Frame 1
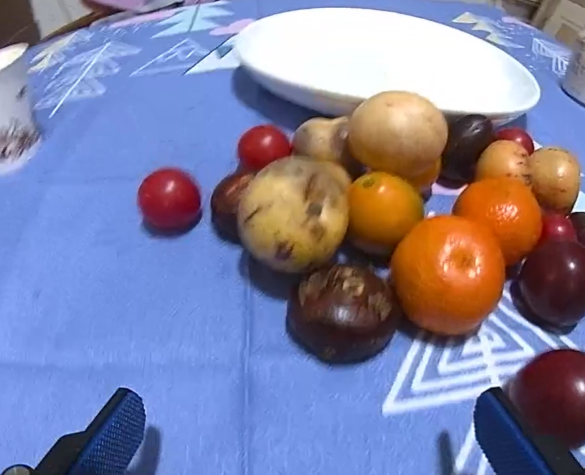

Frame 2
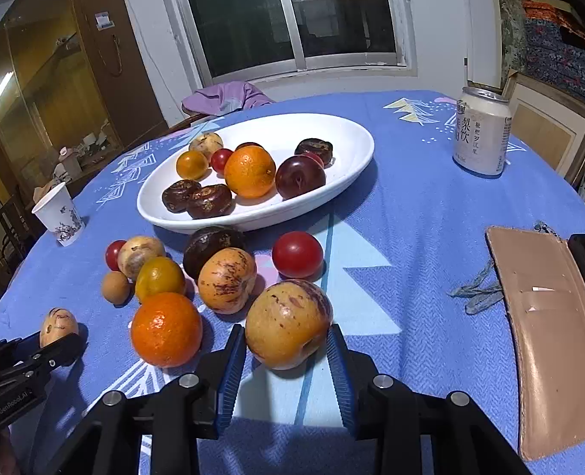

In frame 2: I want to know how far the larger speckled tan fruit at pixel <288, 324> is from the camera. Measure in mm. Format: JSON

{"estimate_mm": 110}

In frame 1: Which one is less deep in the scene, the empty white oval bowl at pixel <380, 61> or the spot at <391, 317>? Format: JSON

{"estimate": "spot at <391, 317>"}

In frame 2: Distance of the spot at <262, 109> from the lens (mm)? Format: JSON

{"estimate_mm": 510}

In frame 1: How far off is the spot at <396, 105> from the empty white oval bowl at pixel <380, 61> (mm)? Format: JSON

{"estimate_mm": 214}

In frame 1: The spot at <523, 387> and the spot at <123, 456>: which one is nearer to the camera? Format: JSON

{"estimate": "spot at <123, 456>"}

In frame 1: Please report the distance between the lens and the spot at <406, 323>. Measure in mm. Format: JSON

{"estimate_mm": 161}

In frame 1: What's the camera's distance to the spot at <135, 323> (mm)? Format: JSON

{"estimate_mm": 161}

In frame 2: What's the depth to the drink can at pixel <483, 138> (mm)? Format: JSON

{"estimate_mm": 202}

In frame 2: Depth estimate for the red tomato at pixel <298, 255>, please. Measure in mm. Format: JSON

{"estimate_mm": 158}

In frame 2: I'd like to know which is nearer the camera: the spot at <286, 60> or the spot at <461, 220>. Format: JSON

{"estimate": "spot at <461, 220>"}

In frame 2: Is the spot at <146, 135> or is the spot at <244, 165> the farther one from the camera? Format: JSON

{"estimate": "spot at <146, 135>"}

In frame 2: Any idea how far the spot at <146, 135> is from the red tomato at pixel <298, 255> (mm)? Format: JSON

{"estimate_mm": 1366}

